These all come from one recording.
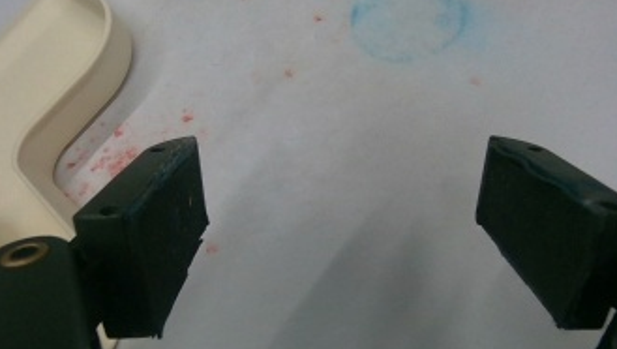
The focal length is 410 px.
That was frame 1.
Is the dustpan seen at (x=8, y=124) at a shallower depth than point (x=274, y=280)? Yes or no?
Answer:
No.
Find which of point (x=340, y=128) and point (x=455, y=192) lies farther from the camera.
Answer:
Point (x=340, y=128), I'd say.
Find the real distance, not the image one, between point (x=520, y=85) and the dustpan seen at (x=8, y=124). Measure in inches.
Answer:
approx 8.8 inches
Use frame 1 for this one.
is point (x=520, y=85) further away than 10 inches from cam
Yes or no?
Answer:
No.
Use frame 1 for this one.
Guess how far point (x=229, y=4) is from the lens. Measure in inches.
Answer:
It's 7.6 inches away.
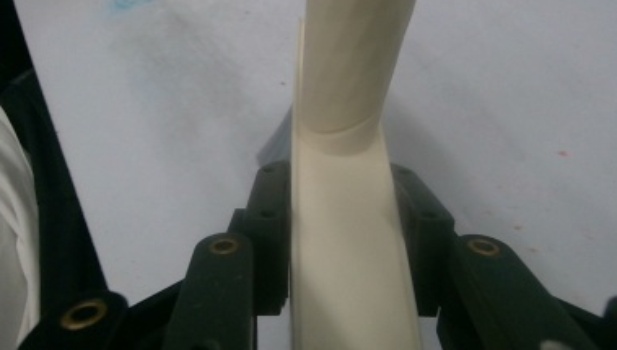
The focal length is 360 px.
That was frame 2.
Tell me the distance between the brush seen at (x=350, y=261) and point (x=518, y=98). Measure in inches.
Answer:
Approximately 6.5 inches.
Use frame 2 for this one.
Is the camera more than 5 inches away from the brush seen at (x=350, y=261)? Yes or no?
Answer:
No.
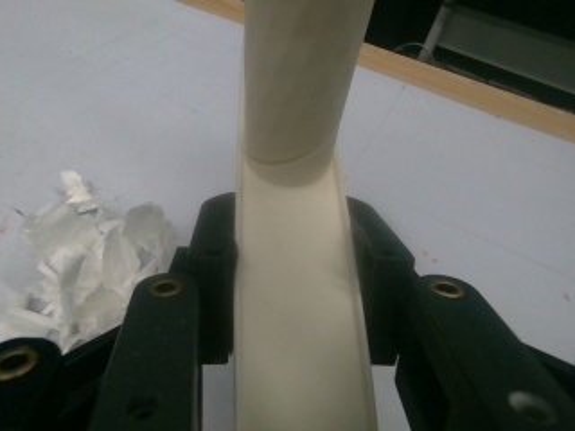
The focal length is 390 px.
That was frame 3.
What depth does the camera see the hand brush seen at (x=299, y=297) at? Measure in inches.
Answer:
I'd say 3.3 inches.
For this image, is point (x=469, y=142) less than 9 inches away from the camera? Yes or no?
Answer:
No.
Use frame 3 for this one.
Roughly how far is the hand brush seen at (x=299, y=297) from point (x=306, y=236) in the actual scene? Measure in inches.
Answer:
It's about 0.6 inches.
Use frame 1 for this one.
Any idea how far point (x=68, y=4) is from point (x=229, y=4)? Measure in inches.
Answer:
About 3.7 inches.
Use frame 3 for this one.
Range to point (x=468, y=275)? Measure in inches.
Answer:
That's 8.8 inches.
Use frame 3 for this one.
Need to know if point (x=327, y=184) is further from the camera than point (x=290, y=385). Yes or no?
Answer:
Yes.
